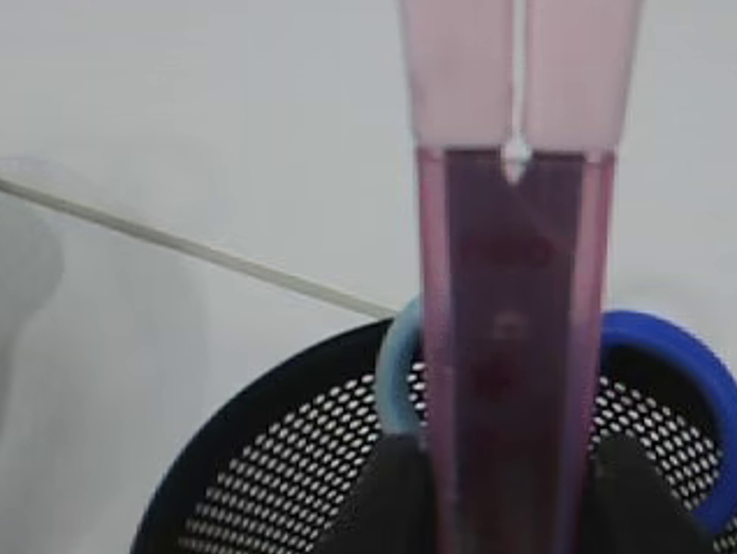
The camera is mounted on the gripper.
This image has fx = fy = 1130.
How far does the camera sit from pixel (135, 399) in inches? Return JSON.
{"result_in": 11.7}
Compute the depth of pixel (216, 543) in camera coordinates. I need it in inches. Return JSON.
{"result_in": 5.9}
What's the camera depth reading for pixel (668, 40) in inches? Return JSON.
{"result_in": 16.1}
Pixel (663, 61) vs pixel (708, 239), which is nearer the lens? Return JSON.
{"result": "pixel (708, 239)"}
What distance separates pixel (541, 121) from the camera in inches? Return JSON.
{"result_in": 3.9}
